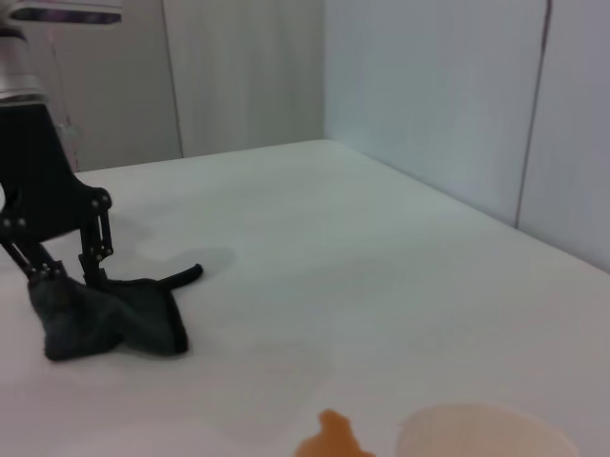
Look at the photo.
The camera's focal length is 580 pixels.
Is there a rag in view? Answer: yes
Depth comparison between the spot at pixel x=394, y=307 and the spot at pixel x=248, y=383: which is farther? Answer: the spot at pixel x=394, y=307
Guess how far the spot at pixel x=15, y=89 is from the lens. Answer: 35.4 cm
